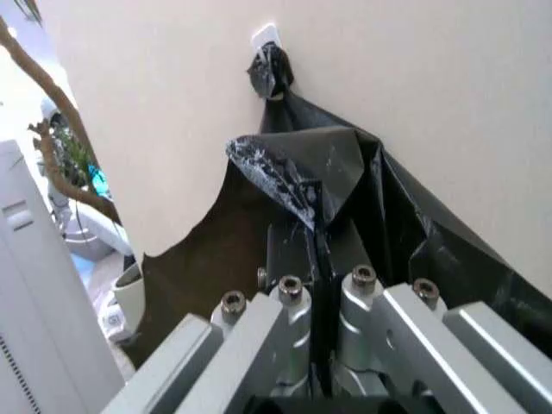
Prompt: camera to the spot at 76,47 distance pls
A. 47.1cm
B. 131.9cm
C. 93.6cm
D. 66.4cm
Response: D.

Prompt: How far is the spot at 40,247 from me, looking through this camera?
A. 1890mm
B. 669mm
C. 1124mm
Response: C.

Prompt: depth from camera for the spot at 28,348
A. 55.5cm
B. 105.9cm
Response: B.

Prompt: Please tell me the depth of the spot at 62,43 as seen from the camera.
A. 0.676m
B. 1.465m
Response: A.

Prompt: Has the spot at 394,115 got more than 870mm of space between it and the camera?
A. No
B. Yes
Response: A.

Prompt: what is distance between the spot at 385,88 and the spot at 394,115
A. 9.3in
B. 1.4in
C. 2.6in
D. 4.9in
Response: B.

